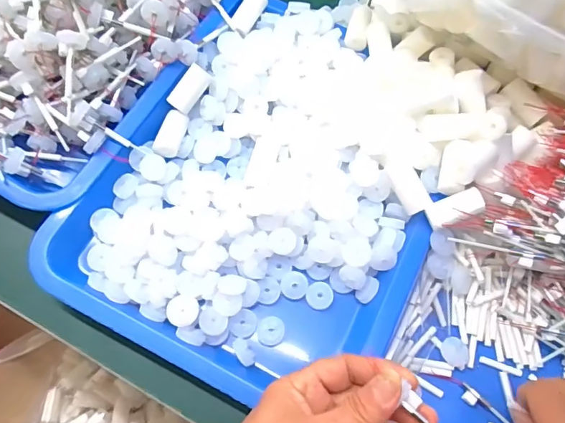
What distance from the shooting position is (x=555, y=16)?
0.998 ft

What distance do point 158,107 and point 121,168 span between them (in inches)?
2.41

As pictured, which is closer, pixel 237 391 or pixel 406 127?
pixel 237 391

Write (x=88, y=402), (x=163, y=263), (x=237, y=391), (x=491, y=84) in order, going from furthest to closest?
1. (x=88, y=402)
2. (x=491, y=84)
3. (x=163, y=263)
4. (x=237, y=391)

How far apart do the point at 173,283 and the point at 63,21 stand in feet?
0.718

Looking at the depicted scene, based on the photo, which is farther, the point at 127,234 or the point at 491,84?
the point at 491,84

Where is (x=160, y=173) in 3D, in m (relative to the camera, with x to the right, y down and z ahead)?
(-0.099, -0.031, 0.370)

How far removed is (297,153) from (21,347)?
14.50 inches

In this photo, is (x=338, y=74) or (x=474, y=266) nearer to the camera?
(x=474, y=266)

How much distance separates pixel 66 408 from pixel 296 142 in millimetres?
506

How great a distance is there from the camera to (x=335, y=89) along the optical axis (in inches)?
15.32

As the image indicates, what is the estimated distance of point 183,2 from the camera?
0.416m

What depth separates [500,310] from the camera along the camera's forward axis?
0.345 metres

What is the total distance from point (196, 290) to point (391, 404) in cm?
16.0

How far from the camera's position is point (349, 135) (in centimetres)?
37.7

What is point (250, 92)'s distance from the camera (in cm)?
39.2

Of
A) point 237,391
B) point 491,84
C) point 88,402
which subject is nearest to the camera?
point 237,391

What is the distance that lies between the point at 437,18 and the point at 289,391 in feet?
0.962

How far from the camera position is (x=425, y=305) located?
0.349m

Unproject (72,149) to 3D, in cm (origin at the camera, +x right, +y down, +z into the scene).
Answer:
(-17.2, -5.1, 37.6)

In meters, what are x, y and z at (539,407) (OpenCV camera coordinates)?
(0.154, 0.117, 0.270)

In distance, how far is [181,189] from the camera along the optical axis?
1.204ft

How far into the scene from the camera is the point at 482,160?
13.21 inches
